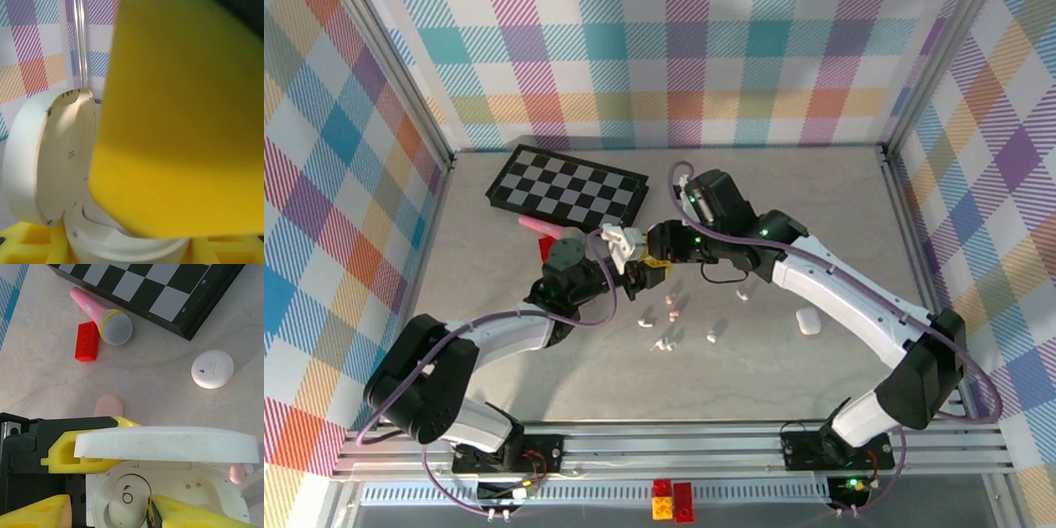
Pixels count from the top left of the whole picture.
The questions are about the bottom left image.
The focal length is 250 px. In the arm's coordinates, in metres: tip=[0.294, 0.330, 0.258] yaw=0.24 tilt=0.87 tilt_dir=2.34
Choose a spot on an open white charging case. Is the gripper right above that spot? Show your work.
Open white charging case: pixel (196, 492)
Spot straight below the gripper: (117, 506)
Offset right in the image ≈ 0.029 m
Offset up in the image ≈ 0.005 m
Image right, in the arm's axes = (cos(yaw), sin(yaw)) = (cos(0.24), sin(0.24)) = (0.971, 0.238)
Image up, in the arm's axes = (-sin(yaw), cos(yaw)) = (-0.238, 0.971)
Move = offset right × image right + offset up × image up = 0.029 × (0.971, 0.238) + 0.005 × (-0.238, 0.971) = (0.027, 0.012) m
Goal = tip + move = (0.294, 0.330) + (0.027, 0.012) = (0.321, 0.342) m
Distance to move = √(0.027² + 0.012²) = 0.030 m
Lined up (within 0.02 m)? 0.030 ≥ 0.02, so no
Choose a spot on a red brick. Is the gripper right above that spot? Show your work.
Red brick: pixel (86, 342)
Spot straight below the gripper: (117, 506)
Offset right in the image ≈ -0.170 m
Offset up in the image ≈ 0.237 m
Image right, in the arm's axes = (cos(yaw), sin(yaw)) = (cos(0.24), sin(0.24)) = (0.971, 0.238)
Image up, in the arm's axes = (-sin(yaw), cos(yaw)) = (-0.238, 0.971)
Move = offset right × image right + offset up × image up = -0.170 × (0.971, 0.238) + 0.237 × (-0.238, 0.971) = (-0.221, 0.190) m
Goal = tip + move = (0.294, 0.330) + (-0.221, 0.190) = (0.073, 0.520) m
Distance to move = √((-0.221)² + 0.190²) = 0.291 m
Lined up (within 0.02 m)? 0.291 ≥ 0.02, so no
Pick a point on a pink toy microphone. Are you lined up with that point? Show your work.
Pink toy microphone: pixel (102, 319)
Spot straight below the gripper: (117, 506)
Offset right in the image ≈ -0.120 m
Offset up in the image ≈ 0.247 m
Image right, in the arm's axes = (cos(yaw), sin(yaw)) = (cos(0.24), sin(0.24)) = (0.971, 0.238)
Image up, in the arm's axes = (-sin(yaw), cos(yaw)) = (-0.238, 0.971)
Move = offset right × image right + offset up × image up = -0.120 × (0.971, 0.238) + 0.247 × (-0.238, 0.971) = (-0.175, 0.211) m
Goal = tip + move = (0.294, 0.330) + (-0.175, 0.211) = (0.119, 0.541) m
Distance to move = √((-0.175)² + 0.211²) = 0.274 m
Lined up (within 0.02 m)? 0.274 ≥ 0.02, so no
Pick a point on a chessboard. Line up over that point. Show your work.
Chessboard: pixel (158, 289)
Spot straight below the gripper: (117, 506)
Offset right in the image ≈ -0.032 m (measured parallel to the ground, though from here the point appears right of the landing spot)
Offset up in the image ≈ 0.263 m
Image right, in the arm's axes = (cos(yaw), sin(yaw)) = (cos(0.24), sin(0.24)) = (0.971, 0.238)
Image up, in the arm's axes = (-sin(yaw), cos(yaw)) = (-0.238, 0.971)
Move = offset right × image right + offset up × image up = -0.032 × (0.971, 0.238) + 0.263 × (-0.238, 0.971) = (-0.094, 0.248) m
Goal = tip + move = (0.294, 0.330) + (-0.094, 0.248) = (0.200, 0.578) m
Distance to move = √((-0.094)² + 0.248²) = 0.265 m
Lined up to begin with (within 0.02 m)? 0.265 ≥ 0.02, so no
